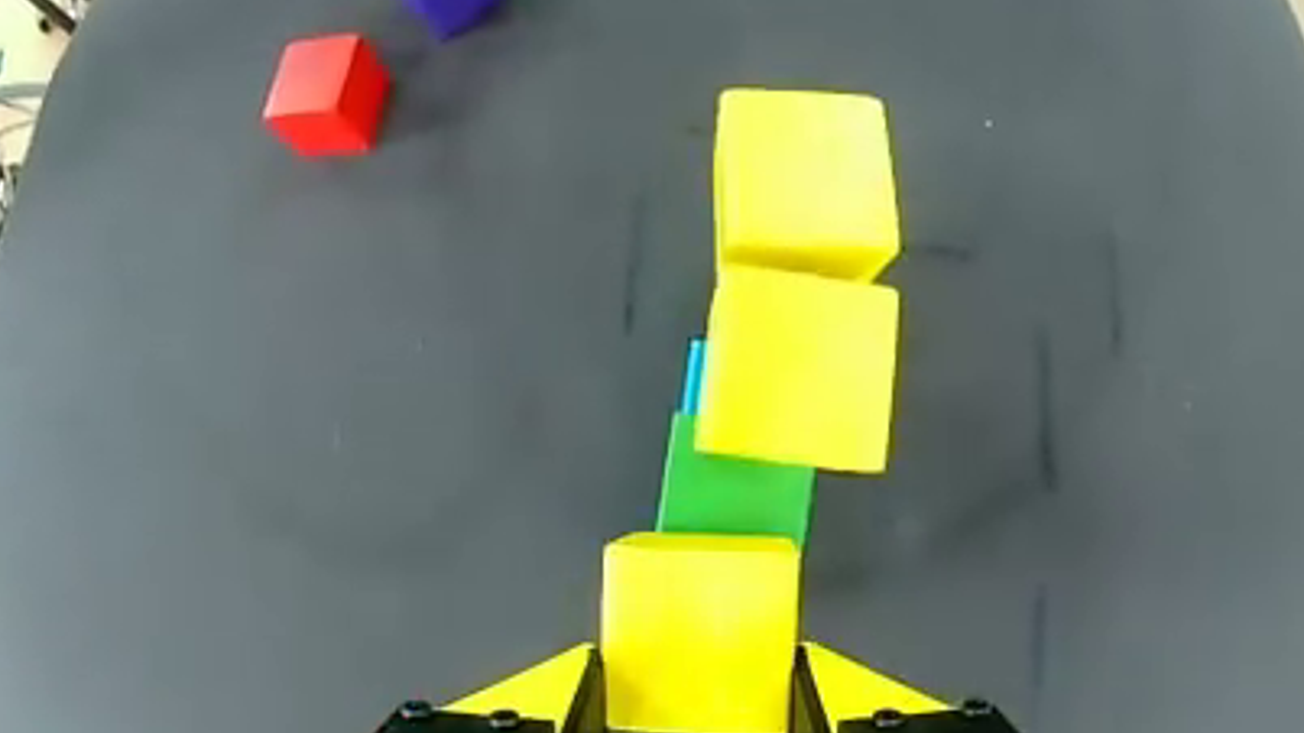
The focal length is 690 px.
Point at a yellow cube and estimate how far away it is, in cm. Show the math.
Position in the image: (702, 634)
Edge pixels: (601, 635), (796, 635)
Size in the image = 796 − 601 = 195 px
True size ≈ 2.8 cm
Depth = focal length × true size / size in the image = 690 × 2.8 / 195 = 9.9 cm
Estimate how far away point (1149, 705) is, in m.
0.191
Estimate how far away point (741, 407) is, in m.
0.107
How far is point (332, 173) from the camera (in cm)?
19.8
